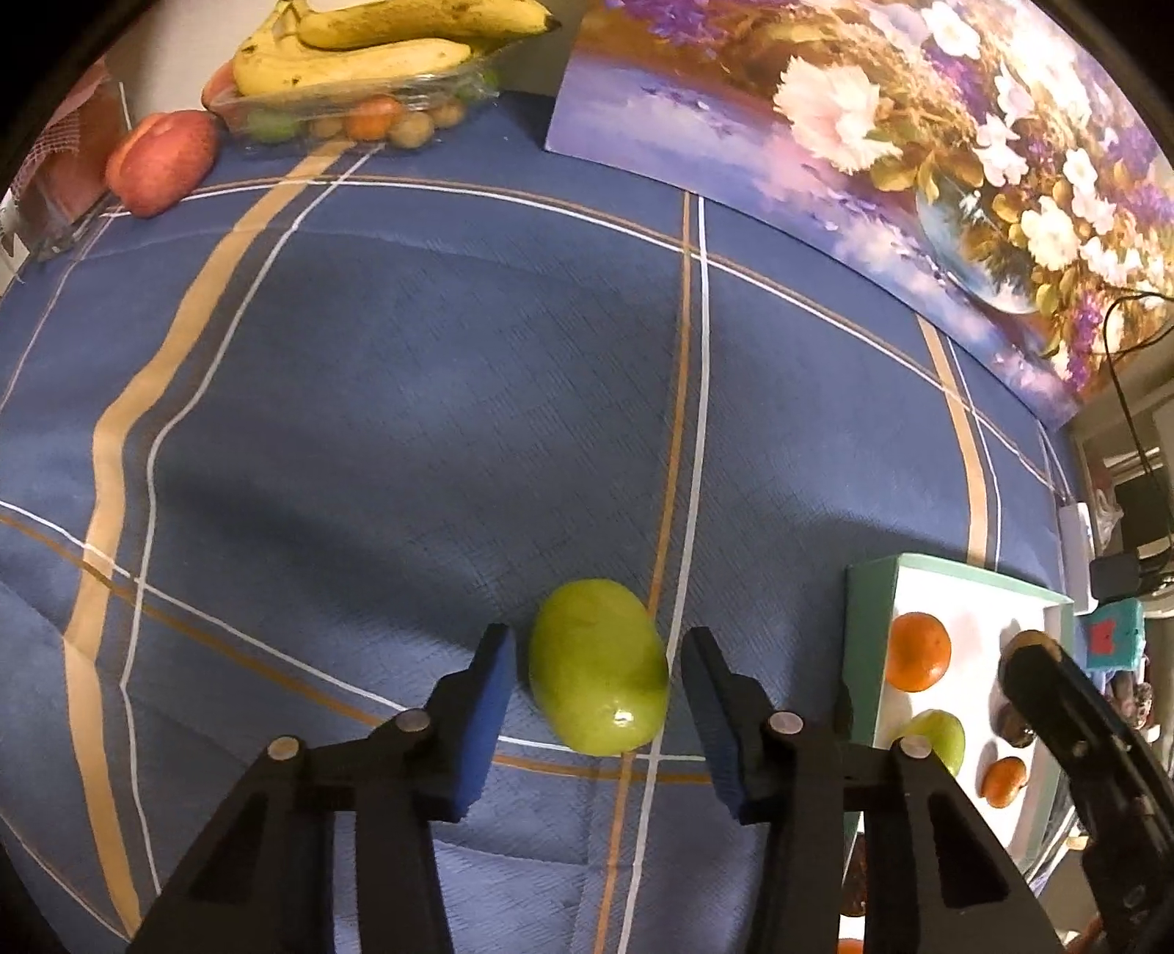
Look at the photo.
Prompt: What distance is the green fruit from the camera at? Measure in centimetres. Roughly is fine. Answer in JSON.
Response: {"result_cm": 11}

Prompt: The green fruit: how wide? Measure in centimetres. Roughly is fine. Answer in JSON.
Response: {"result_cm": 4}

